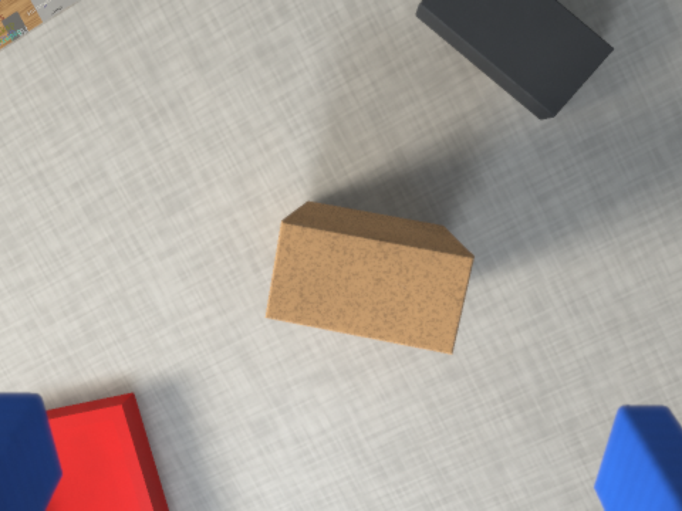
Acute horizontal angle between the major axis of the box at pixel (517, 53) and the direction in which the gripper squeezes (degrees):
39 degrees
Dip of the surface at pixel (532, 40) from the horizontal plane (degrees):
0 degrees
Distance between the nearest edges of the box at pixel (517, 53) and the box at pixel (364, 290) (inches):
2.9 inches
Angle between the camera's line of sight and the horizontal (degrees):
80 degrees
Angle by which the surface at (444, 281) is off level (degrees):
0 degrees
